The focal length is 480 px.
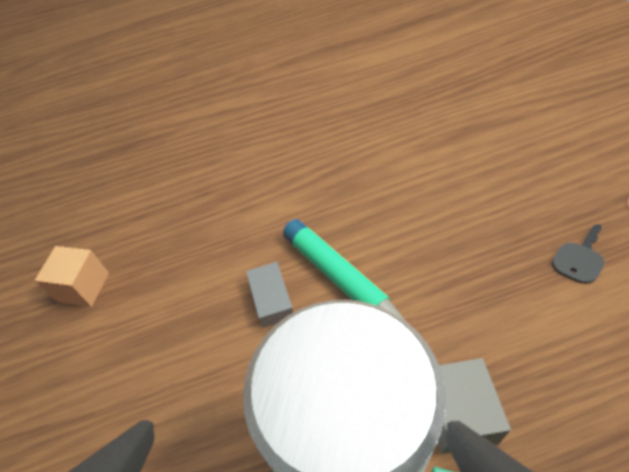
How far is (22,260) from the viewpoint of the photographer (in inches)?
14.41

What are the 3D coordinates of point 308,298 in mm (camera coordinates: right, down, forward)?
(-4, 43, 322)

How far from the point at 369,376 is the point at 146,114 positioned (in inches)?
15.35

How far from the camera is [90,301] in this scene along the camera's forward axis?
13.06 inches

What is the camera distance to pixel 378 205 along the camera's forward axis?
14.44 inches

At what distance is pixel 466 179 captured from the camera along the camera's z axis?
1.229 feet

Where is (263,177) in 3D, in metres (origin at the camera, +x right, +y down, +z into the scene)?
(-0.043, -0.049, 0.398)

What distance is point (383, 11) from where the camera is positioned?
1.770ft

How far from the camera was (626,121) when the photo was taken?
1.304ft

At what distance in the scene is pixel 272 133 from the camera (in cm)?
43.1

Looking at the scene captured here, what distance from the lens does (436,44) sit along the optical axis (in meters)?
0.490

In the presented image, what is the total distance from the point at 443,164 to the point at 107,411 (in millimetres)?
301
